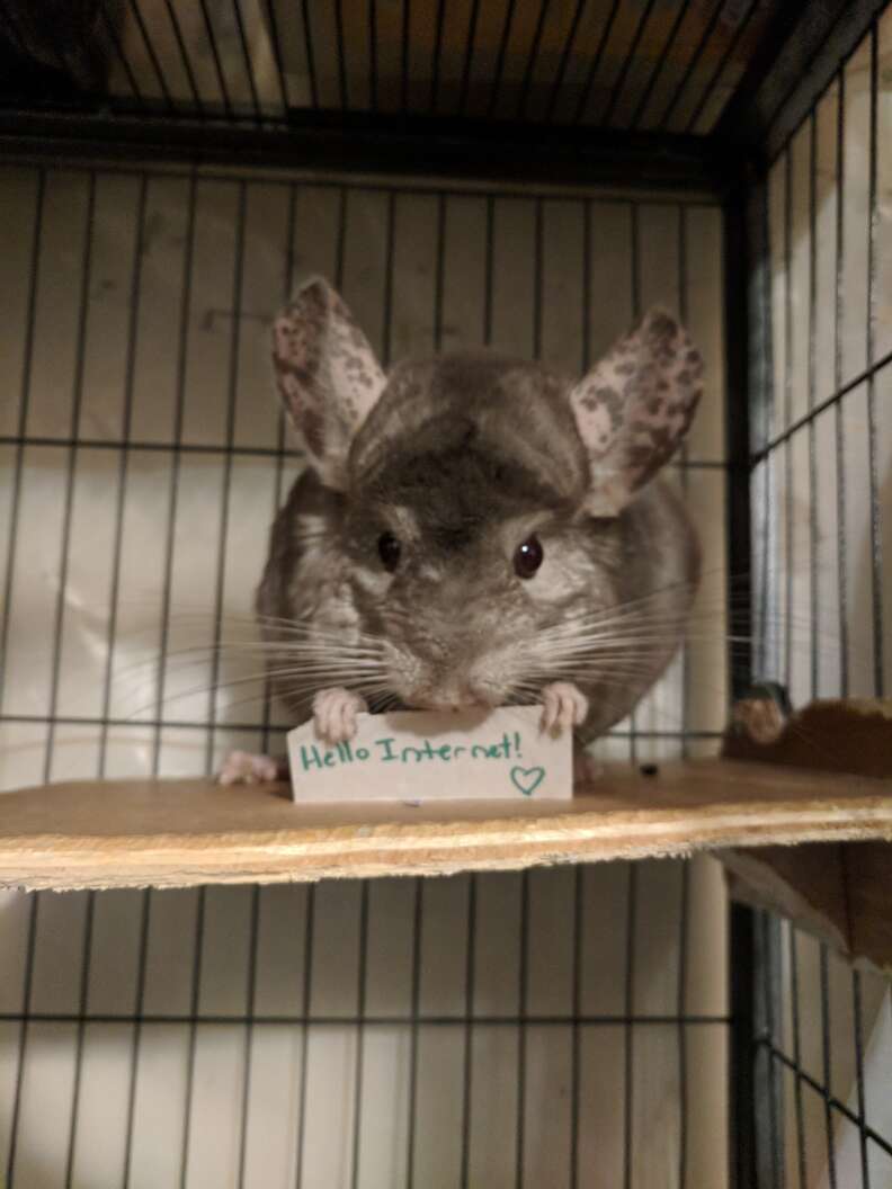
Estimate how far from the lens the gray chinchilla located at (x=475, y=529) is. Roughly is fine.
The depth of the gray chinchilla located at (x=475, y=529) is 34 centimeters.
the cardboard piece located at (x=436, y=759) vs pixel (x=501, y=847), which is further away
Between the cardboard piece located at (x=436, y=759) and pixel (x=501, y=847), the greater distance from the camera belongs to the cardboard piece located at (x=436, y=759).
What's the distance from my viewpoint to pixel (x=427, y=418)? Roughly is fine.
The z-distance from the camera to pixel (x=427, y=418) is 36 centimeters.
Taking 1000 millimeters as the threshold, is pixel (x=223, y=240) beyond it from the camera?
no
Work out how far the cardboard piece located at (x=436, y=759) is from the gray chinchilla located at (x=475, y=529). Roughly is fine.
distance from the cardboard piece located at (x=436, y=759) to the gray chinchilla located at (x=475, y=529) is roughly 6 centimeters
